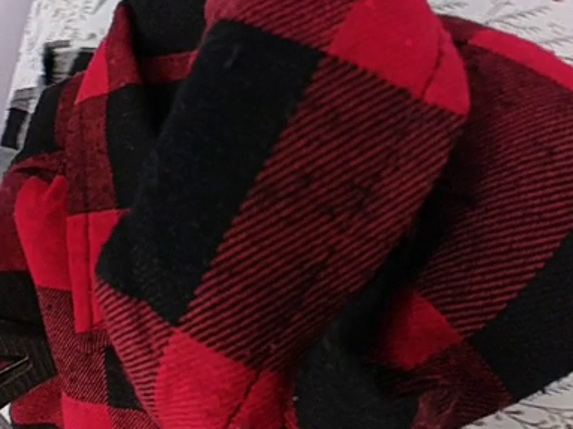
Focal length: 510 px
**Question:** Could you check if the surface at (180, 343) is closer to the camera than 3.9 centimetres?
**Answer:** no

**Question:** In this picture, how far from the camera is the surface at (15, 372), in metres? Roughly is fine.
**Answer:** 0.16 metres

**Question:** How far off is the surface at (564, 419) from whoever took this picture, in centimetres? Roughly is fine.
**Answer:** 20 centimetres

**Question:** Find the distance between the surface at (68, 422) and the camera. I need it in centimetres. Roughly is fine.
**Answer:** 16 centimetres

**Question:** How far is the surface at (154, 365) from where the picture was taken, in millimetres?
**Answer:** 72 millimetres

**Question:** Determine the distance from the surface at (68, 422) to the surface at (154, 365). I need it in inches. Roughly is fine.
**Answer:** 5 inches

